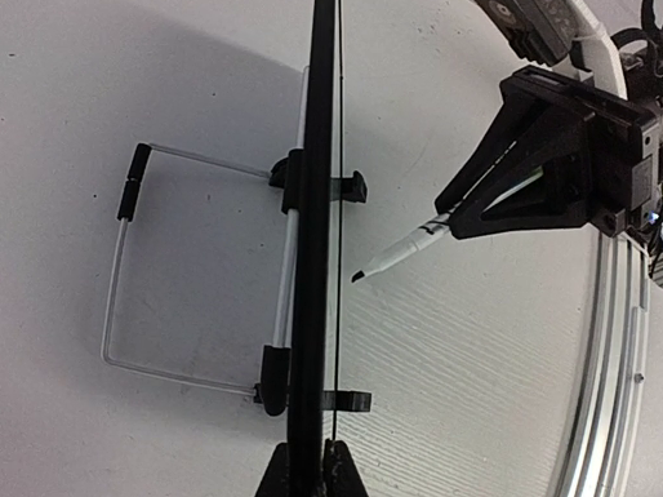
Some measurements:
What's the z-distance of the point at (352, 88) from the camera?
That's 0.389 meters.

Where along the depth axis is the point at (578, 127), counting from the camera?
I'd say 0.176 meters.

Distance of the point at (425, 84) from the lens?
Around 0.428 meters.

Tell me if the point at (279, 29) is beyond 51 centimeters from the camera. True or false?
False.

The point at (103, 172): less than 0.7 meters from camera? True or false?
True.

